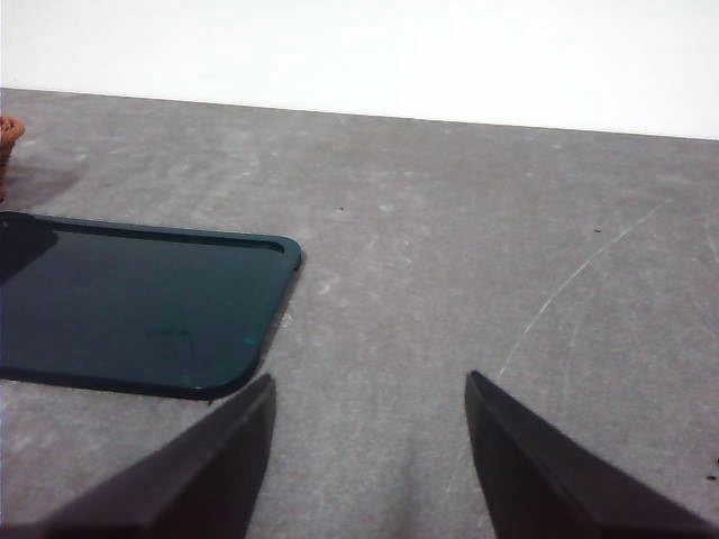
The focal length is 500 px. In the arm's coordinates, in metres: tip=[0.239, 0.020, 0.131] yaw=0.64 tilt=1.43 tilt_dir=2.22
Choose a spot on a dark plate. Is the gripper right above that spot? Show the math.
Dark plate: pixel (135, 303)
Spot straight below the gripper: below the picture
Offset right in the picture ~ -0.153 m
Offset up in the picture ~ 0.183 m
Picture right, in the arm's axes = (cos(yaw), sin(yaw)) = (cos(0.64), sin(0.64)) = (0.802, 0.597)
Picture up, in the arm's axes = (-sin(yaw), cos(yaw)) = (-0.597, 0.802)
Move = offset right * picture right + offset up * picture up = -0.153 * (0.802, 0.597) + 0.183 * (-0.597, 0.802) = (-0.232, 0.055) m
Target = tip + move = (0.239, 0.020) + (-0.232, 0.055) = (0.007, 0.075) m
Length of the move = sqrt((-0.232)**2 + 0.055**2) = 0.238 m
Lined up (within 0.02 m)? 0.238 >= 0.02, so no
